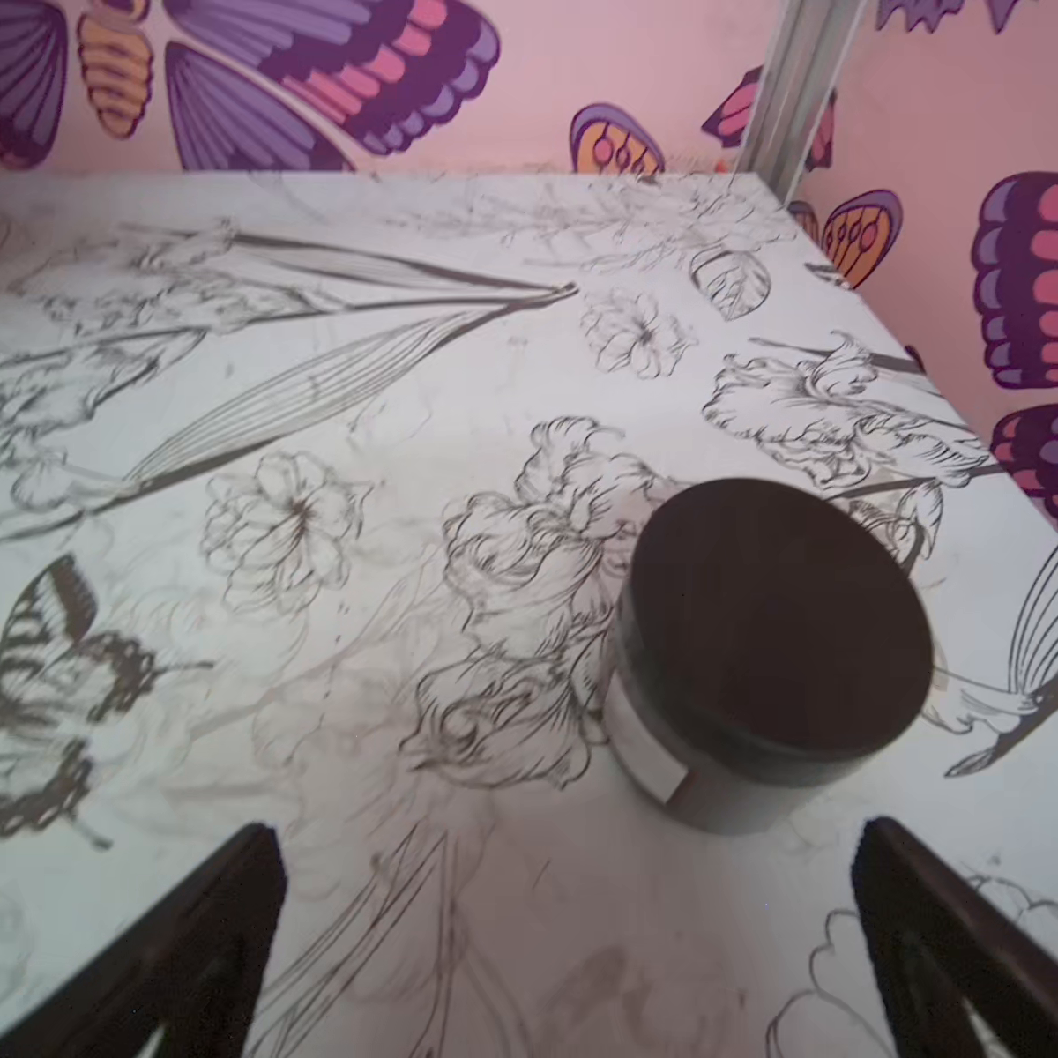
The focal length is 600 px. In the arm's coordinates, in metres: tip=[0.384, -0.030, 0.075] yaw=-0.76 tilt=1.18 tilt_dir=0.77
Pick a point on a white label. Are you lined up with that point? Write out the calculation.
White label: at (648, 748)
Going straight down, the gripper lands at: (542, 933)
Gap right in the image ~ 0.022 m
Gap up in the image ~ 0.032 m
Image right, in the arm's axes = (cos(yaw), sin(yaw)) = (cos(-0.76), sin(-0.76)) = (0.725, -0.689)
Image up, in the arm's axes = (-sin(yaw), cos(yaw)) = (0.689, 0.725)
Move = gap right * image right + gap up * image up = 0.022 * (0.725, -0.689) + 0.032 * (0.689, 0.725) = (0.038, 0.008) m
New position = tip + move = (0.384, -0.030) + (0.038, 0.008) = (0.422, -0.022) m
Length of the move = sqrt(0.038**2 + 0.008**2) = 0.039 m
Lined up (within 0.02 m)? 0.039 >= 0.02, so no
